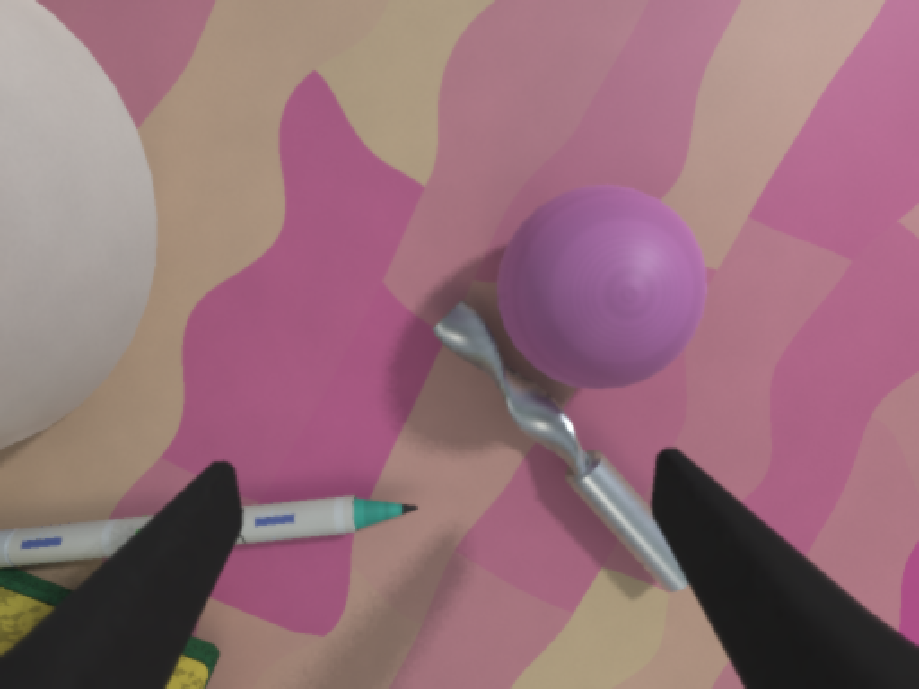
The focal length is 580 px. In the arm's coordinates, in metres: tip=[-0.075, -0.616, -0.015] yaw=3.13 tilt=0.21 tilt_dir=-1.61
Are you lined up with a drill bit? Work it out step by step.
Drill bit: at (560, 438)
Spot straight below the gripper: (445, 424)
Error right in the image ~ 0.026 m
Error up in the image ~ -0.001 m
Image right, in the arm's axes = (cos(yaw), sin(yaw)) = (cos(3.13), sin(3.13)) = (-1.000, 0.012)
Image up, in the arm's axes = (-sin(yaw), cos(yaw)) = (-0.012, -1.000)
Move = error right * image right + error up * image up = 0.026 * (-1.000, 0.012) + (-0.001) * (-0.012, -1.000) = (-0.026, 0.001) m
Target = tip + move = (-0.075, -0.616) + (-0.026, 0.001) = (-0.101, -0.615) m
Distance to move = sqrt((-0.026)**2 + 0.001**2) = 0.026 m
Lined up (within 0.02 m)? 0.026 >= 0.02, so no
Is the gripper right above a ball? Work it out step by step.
Ball: at (602, 287)
Spot straight below the gripper: (445, 424)
Error right in the image ~ 0.027 m
Error up in the image ~ 0.033 m
Image right, in the arm's axes = (cos(yaw), sin(yaw)) = (cos(3.13), sin(3.13)) = (-1.000, 0.012)
Image up, in the arm's axes = (-sin(yaw), cos(yaw)) = (-0.012, -1.000)
Move = error right * image right + error up * image up = 0.027 * (-1.000, 0.012) + 0.033 * (-0.012, -1.000) = (-0.027, -0.033) m
Target = tip + move = (-0.075, -0.616) + (-0.027, -0.033) = (-0.102, -0.649) m
Distance to move = sqrt((-0.027)**2 + (-0.033)**2) = 0.043 m
Lined up (within 0.02 m)? 0.043 >= 0.02, so no
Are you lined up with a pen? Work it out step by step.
Pen: at (255, 528)
Spot straight below the gripper: (445, 424)
Error right in the image ~ -0.044 m
Error up in the image ~ -0.021 m
Image right, in the arm's axes = (cos(yaw), sin(yaw)) = (cos(3.13), sin(3.13)) = (-1.000, 0.012)
Image up, in the arm's axes = (-sin(yaw), cos(yaw)) = (-0.012, -1.000)
Move = error right * image right + error up * image up = -0.044 * (-1.000, 0.012) + (-0.021) * (-0.012, -1.000) = (0.044, 0.020) m
Target = tip + move = (-0.075, -0.616) + (0.044, 0.020) = (-0.031, -0.596) m
Distance to move = sqrt(0.044**2 + 0.020**2) = 0.048 m
Lined up (within 0.02 m)? 0.048 >= 0.02, so no
